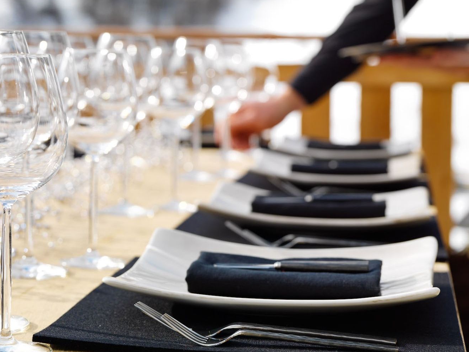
Operator: The black folded napkin @ [277, 280] — real length? Tell me briefly.
Robot: I'd put the black folded napkin @ [277, 280] at 158 millimetres.
Operator: Which is more close to camera, the white ceramic dish @ [187, 247] or the black placemat @ [149, 335]? Tell me briefly.
Robot: It looks like the black placemat is nearer.
Operator: What would the white ceramic dish @ [187, 247] measure tip to tip? Tell me briefly.
Robot: I'd say 290 millimetres.
